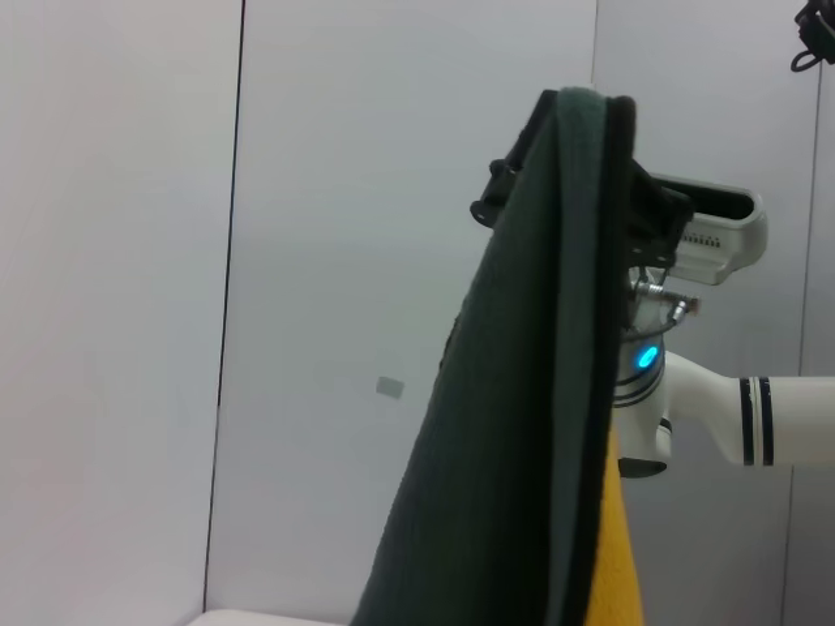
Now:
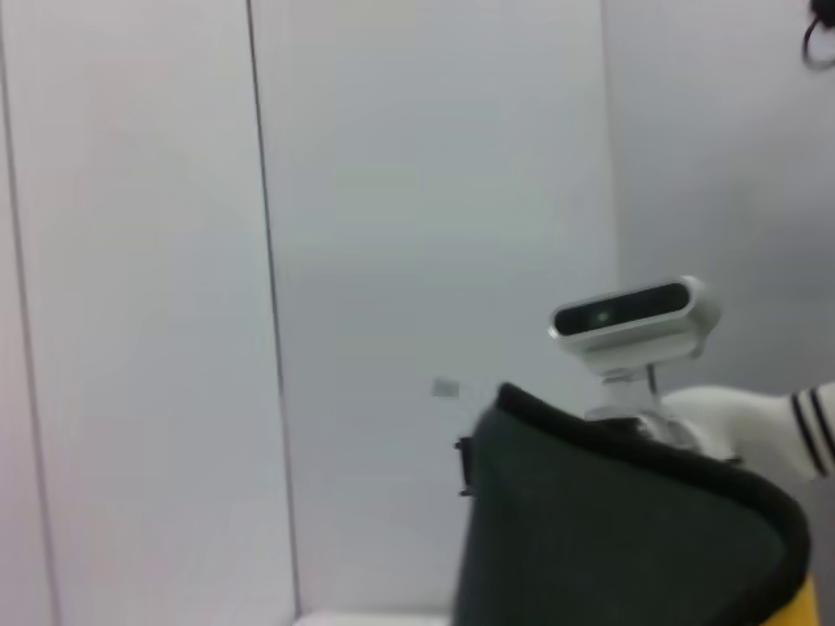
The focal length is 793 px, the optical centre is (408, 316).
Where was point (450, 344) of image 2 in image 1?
[401, 342]
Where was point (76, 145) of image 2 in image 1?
[42, 69]
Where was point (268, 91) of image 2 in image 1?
[249, 64]
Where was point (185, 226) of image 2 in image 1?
[145, 178]
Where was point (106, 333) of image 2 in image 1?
[45, 267]
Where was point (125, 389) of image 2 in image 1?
[57, 330]
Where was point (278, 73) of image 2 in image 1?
[262, 47]
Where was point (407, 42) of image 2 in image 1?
[396, 35]
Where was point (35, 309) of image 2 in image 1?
out of view
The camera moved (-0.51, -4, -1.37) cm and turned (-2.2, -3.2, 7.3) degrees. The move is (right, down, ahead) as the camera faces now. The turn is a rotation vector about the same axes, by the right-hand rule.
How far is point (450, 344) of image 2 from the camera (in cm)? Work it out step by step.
Match in image 1: (401, 342)
Lens distortion: small
With the camera's turn undone = (401, 342) rotated by (2.2, 3.2, -7.3) degrees = (447, 309)
Shift in y = 309 - 344 = -35 px
Pixels from centre = 309 - 316 = -7 px
Depth = (focal length * move down - pixels from centre * move ahead) / shift = (793 * (-4) - (-7) * (-1.37)) / (-35) = (-3172 - 9.59) / (-35) = -3181.59 / (-35) = 90.9 cm
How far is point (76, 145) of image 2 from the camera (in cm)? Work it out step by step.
Match in image 1: (42, 69)
Lens distortion: small
With the camera's turn undone = (42, 69) rotated by (2.2, 3.2, -7.3) degrees = (61, 87)
Shift in y = 87 - 145 = -58 px
Pixels from centre = 87 - 316 = -229 px
Depth = (focal length * move down - pixels from centre * move ahead) / shift = (793 * (-4) - (-229) * (-1.37)) / (-58) = (-3172 - 313.73) / (-58) = -3485.73 / (-58) = 60.1 cm
